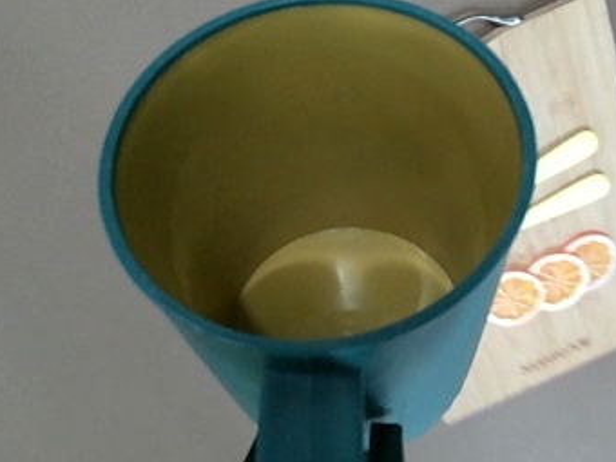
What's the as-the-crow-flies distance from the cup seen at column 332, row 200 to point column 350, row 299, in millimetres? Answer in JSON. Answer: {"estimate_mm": 31}
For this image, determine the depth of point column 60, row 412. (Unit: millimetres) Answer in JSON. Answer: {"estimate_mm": 617}
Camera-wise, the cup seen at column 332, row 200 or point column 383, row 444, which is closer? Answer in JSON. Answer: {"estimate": "point column 383, row 444"}
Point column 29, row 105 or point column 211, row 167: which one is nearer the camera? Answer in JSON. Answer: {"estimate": "point column 211, row 167"}
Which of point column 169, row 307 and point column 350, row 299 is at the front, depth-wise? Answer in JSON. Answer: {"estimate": "point column 169, row 307"}
